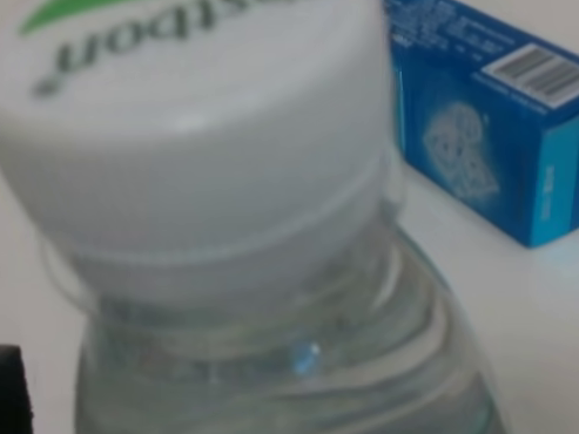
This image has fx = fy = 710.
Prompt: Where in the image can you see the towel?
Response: I'd need a view that shows the towel, and this one doesn't.

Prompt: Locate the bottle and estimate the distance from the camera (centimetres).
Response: (285, 293), 26 cm

